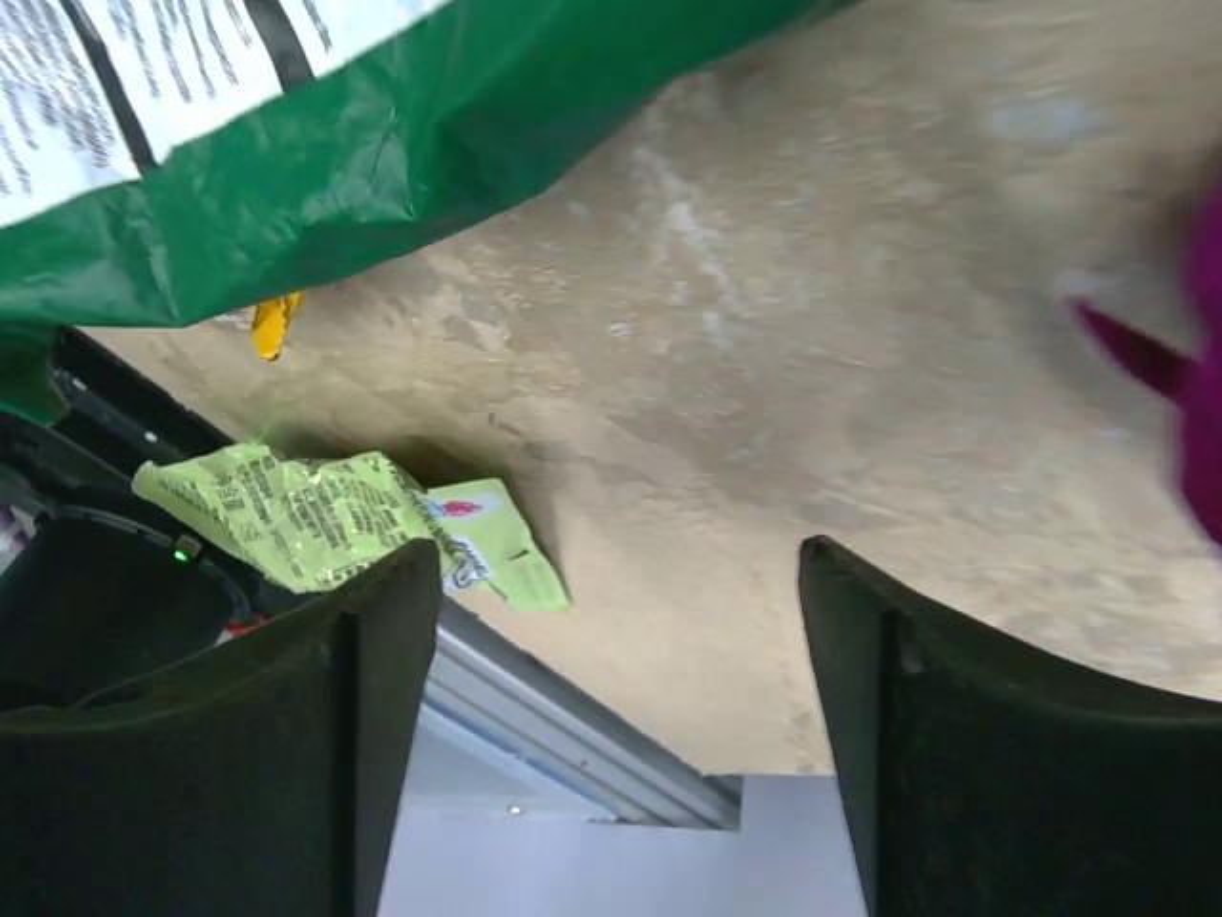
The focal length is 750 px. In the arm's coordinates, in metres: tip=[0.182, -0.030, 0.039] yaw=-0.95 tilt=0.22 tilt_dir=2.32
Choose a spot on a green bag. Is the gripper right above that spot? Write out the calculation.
Green bag: at (210, 157)
Where the gripper would land: (650, 426)
Error right in the picture ≈ -0.047 m
Error up in the picture ≈ 0.083 m
Picture right, in the arm's axes = (cos(yaw), sin(yaw)) = (cos(-0.95), sin(-0.95)) = (0.582, -0.813)
Picture up, in the arm's axes = (-sin(yaw), cos(yaw)) = (0.813, 0.582)
Move = error right × picture right + error up × picture up = -0.047 × (0.582, -0.813) + 0.083 × (0.813, 0.582) = (0.040, 0.087) m
Goal = tip + move = (0.182, -0.030) + (0.040, 0.087) = (0.222, 0.057) m
Distance to move = √(0.040² + 0.087²) = 0.096 m
Lined up (within 0.02 m)? 0.096 ≥ 0.02, so no
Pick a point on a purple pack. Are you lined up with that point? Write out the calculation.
Purple pack: at (1186, 381)
Where the gripper would land: (650, 426)
Error right in the picture ≈ 0.070 m
Error up in the picture ≈ 0.065 m
Picture right, in the arm's axes = (cos(yaw), sin(yaw)) = (cos(-0.95), sin(-0.95)) = (0.582, -0.813)
Picture up, in the arm's axes = (-sin(yaw), cos(yaw)) = (0.813, 0.582)
Move = error right × picture right + error up × picture up = 0.070 × (0.582, -0.813) + 0.065 × (0.813, 0.582) = (0.094, -0.019) m
Goal = tip + move = (0.182, -0.030) + (0.094, -0.019) = (0.276, -0.049) m
Distance to move = √(0.094² + (-0.019)²) = 0.096 m
Lined up (within 0.02 m)? 0.096 ≥ 0.02, so no
